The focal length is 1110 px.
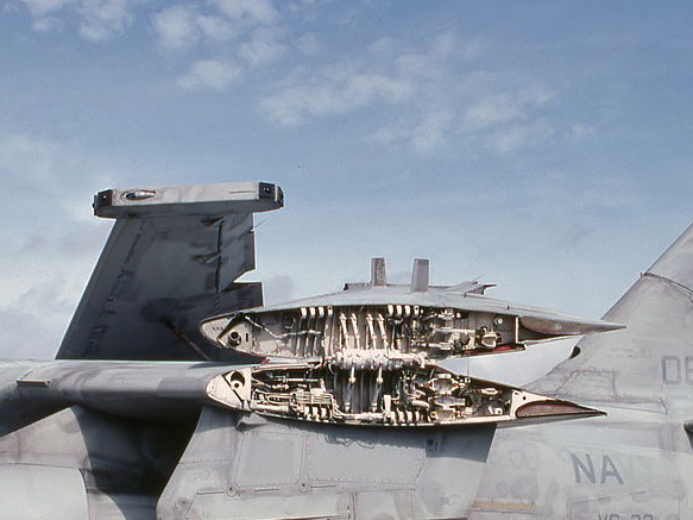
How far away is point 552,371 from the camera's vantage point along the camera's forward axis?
13.1 meters

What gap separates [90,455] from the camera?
10.6m

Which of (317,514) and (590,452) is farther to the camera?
(590,452)

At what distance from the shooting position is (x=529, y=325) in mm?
10388

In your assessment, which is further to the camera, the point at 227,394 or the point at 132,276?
the point at 132,276

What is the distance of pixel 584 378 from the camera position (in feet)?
42.3

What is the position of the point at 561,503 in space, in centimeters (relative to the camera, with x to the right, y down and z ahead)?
(225, 256, 1158)

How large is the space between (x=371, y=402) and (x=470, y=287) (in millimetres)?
1706

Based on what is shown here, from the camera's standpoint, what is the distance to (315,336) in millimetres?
10331

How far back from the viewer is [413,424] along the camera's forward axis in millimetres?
10244

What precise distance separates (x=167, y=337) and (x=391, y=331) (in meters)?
4.04

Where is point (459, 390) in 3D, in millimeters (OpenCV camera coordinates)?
(1052, 1240, 10424)

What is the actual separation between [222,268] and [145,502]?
124 inches

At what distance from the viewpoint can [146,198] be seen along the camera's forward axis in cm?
1073

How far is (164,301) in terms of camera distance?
12.9 m

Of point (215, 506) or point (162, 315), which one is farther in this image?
point (162, 315)

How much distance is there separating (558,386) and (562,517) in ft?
6.18

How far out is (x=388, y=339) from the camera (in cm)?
1035

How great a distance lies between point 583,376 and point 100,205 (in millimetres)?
5854

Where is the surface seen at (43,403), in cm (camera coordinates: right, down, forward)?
(-301, 142, 1070)

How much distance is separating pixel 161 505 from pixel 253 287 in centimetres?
424
